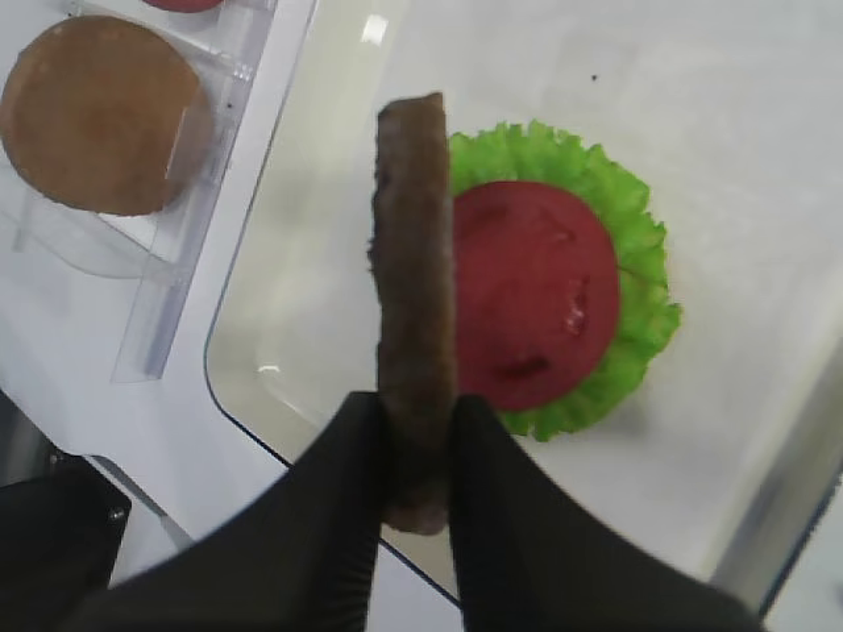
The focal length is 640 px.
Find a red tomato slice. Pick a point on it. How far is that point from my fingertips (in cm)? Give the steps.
Where the fingertips would meet: pixel (422, 427), depth: about 12.2 cm
Red tomato slice: pixel (536, 263), depth: about 22.3 cm
Ahead = object depth - fingertip depth = 22.3 - 12.2 = 10.1 cm
Right of the fingertips: about 3.9 cm
Down from the fingertips: about -3.6 cm
Total distance = sqrt(ahead^2 + right^2 + down^2) = sqrt(10.1^2 + 3.9^2 + (-3.6)^2) = 11.4 cm
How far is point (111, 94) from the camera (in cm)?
29.2
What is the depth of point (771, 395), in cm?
21.5
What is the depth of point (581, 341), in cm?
21.7
